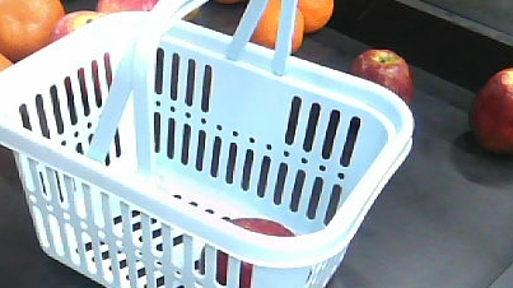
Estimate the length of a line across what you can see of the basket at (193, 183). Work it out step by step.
Physical size ≈ 28.0 cm
Opposite edges: (56, 259), (376, 84)
Size in the image = sqrt((376 - 56)^2 + (259 - 84)^2) = 365 px
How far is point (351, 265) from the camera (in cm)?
53.1
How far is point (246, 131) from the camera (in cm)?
53.9
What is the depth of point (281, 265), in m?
0.355
